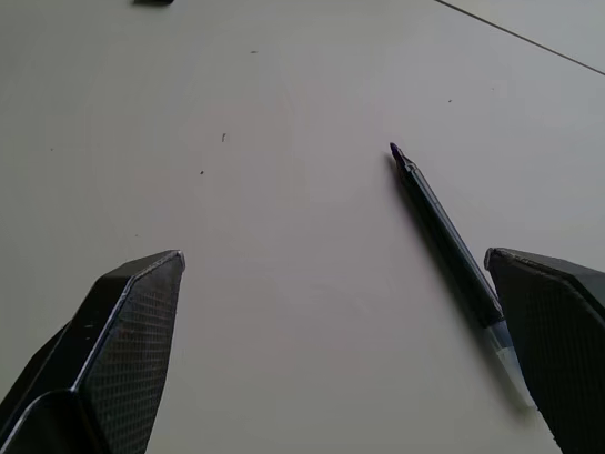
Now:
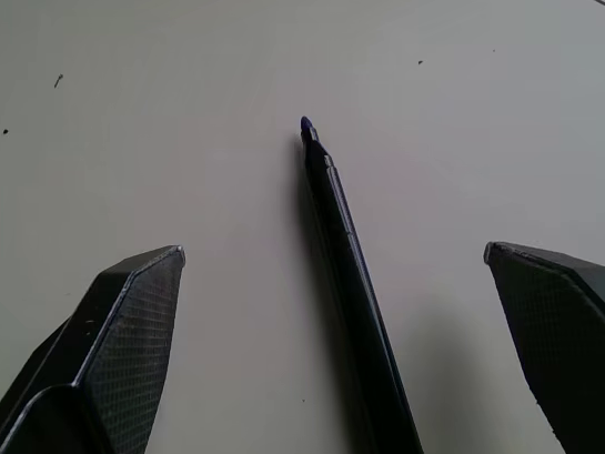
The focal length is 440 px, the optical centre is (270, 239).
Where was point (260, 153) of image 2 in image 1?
[353, 166]
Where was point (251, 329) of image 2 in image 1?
[375, 259]
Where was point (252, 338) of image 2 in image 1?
[377, 263]
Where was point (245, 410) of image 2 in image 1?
[384, 297]
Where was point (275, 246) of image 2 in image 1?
[376, 217]
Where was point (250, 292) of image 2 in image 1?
[369, 242]
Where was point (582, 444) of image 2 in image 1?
on the gripper
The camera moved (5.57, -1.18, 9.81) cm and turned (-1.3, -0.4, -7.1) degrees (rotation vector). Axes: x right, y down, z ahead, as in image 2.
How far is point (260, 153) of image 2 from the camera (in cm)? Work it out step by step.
Same point in image 1: (353, 166)
Lens distortion: small
With the camera's turn undone = (353, 166) rotated by (1.3, 0.4, 7.1) degrees = (366, 167)
Shift in x = 366 - 260 = 106 px
Pixels from centre = 366 - 270 = 96 px
Depth = (focal length * move right - pixels from centre * move ahead) / shift = (440 * 5.57 - 96 * 9.81) / 106 = (2450.8 - 941.76) / 106 = 1509.04 / 106 = 14.2 cm
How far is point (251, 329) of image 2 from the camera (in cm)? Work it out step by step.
Same point in image 1: (375, 259)
Lens distortion: small
With the camera's turn undone = (375, 259) rotated by (1.3, 0.4, 7.1) degrees = (375, 262)
Shift in x = 375 - 251 = 124 px
Pixels from centre = 375 - 270 = 105 px
Depth = (focal length * move right - pixels from centre * move ahead) / shift = (440 * 5.57 - 105 * 9.81) / 124 = (2450.8 - 1030.05) / 124 = 1420.75 / 124 = 11.5 cm
